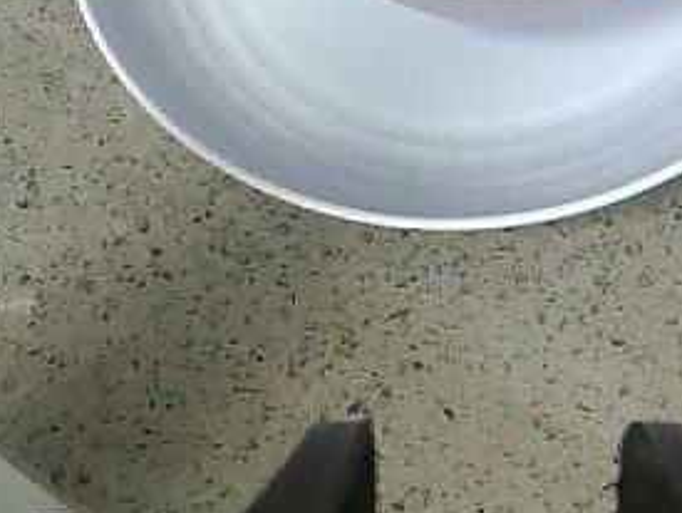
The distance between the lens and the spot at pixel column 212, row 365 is 30.6 centimeters.
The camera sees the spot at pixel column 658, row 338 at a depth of 28.0 centimeters.
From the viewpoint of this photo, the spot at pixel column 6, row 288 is 32.8 centimeters away.
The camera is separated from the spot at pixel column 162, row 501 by 29.9 centimeters.
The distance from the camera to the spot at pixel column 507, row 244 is 29.7 centimeters.
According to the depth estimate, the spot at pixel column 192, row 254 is 31.8 centimeters from the camera.
